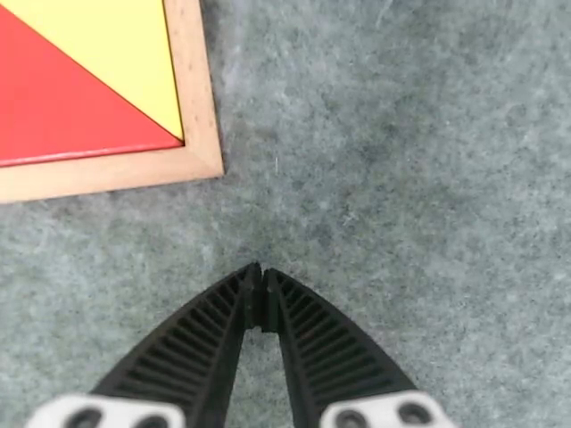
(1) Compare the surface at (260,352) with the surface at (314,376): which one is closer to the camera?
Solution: It's the surface at (314,376).
